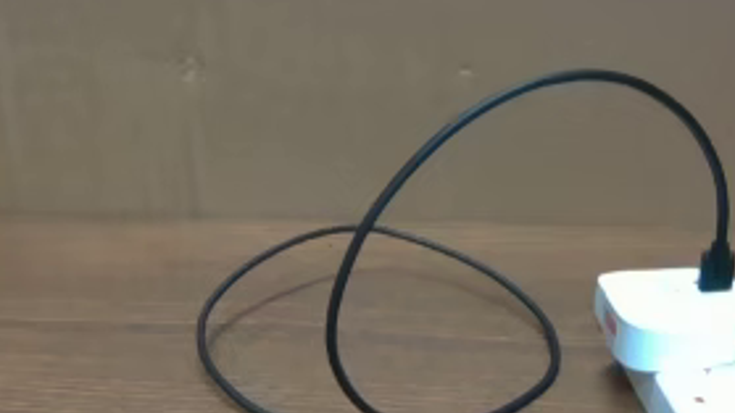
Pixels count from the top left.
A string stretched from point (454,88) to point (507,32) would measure 1.9 inches.
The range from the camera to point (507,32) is 22.7 inches.
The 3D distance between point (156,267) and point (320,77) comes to 6.7 inches.
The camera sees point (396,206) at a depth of 24.7 inches.
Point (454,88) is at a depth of 23.3 inches.
